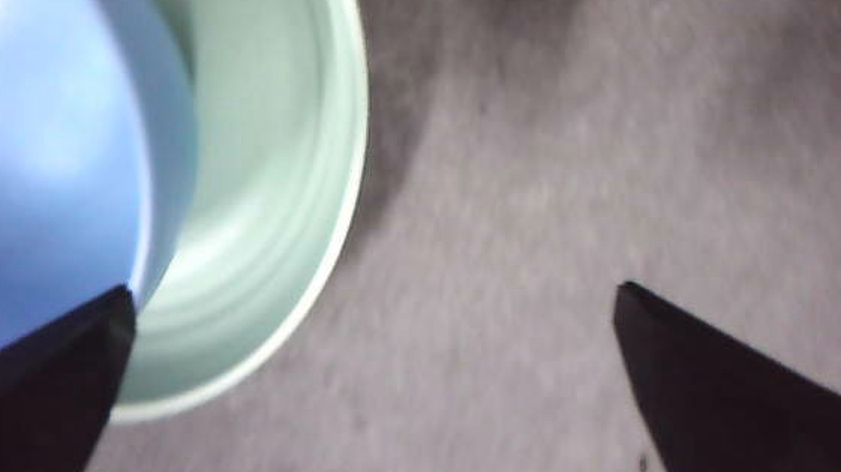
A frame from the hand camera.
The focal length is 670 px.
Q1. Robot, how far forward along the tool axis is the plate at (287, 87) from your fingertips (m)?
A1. 0.080 m

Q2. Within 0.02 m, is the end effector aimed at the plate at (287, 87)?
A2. no

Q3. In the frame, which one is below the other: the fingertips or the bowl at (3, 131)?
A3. the fingertips

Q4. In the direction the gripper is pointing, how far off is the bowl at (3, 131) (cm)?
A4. 9.9 cm

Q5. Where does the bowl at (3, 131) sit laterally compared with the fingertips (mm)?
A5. left 118 mm

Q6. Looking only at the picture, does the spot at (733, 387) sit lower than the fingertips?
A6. yes

